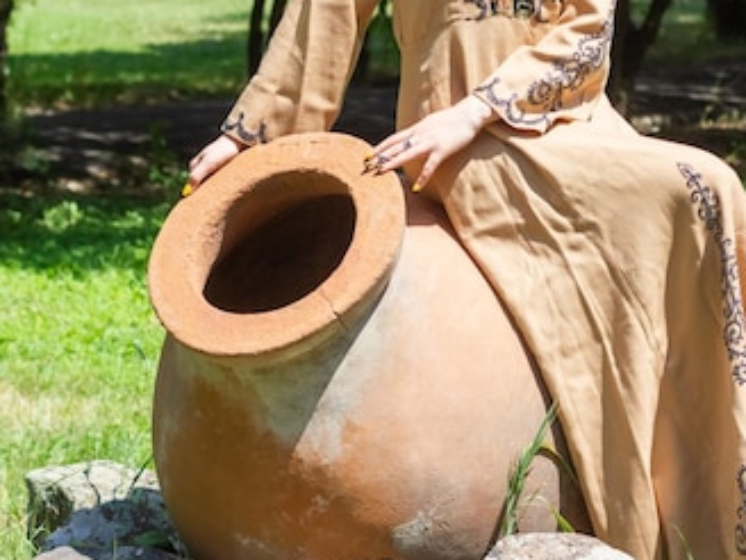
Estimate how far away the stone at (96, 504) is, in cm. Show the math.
Edges: (26, 506), (162, 499)
Physical span ≈ 30.7 cm
Span in the image = √((162 - 26)² + (506 - 499)²) = 136 px
Focal length ≈ 2050 px
Distance from the camera = focal length · physical span / span in the image = 2050 · 30.7 / 136 = 462.8 cm
